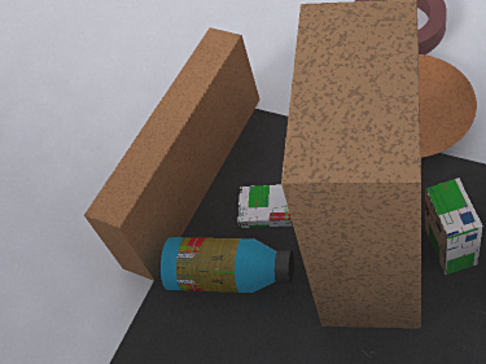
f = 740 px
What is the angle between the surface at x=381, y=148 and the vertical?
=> 90 degrees
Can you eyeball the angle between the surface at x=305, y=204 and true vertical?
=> 0 degrees
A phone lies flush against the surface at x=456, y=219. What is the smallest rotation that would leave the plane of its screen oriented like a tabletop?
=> 0 degrees
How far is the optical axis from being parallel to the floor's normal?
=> 35 degrees
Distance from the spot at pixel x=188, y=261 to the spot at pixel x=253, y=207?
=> 3.7 in
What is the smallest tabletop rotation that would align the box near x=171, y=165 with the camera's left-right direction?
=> 63 degrees
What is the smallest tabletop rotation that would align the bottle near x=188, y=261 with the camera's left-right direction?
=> 8 degrees
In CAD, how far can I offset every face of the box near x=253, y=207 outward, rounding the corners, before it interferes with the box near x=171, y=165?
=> 1.4 in
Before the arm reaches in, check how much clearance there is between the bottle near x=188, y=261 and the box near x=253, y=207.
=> 1.1 in
